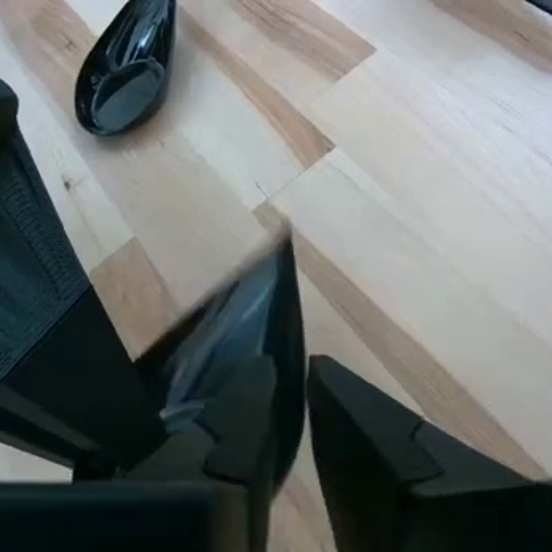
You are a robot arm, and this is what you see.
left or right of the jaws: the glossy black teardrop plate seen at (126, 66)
left
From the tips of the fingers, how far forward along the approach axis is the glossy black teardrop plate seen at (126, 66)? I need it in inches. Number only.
6.7
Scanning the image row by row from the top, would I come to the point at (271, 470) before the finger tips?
no
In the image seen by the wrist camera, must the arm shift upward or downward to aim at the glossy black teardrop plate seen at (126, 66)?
up
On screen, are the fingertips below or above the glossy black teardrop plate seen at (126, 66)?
below
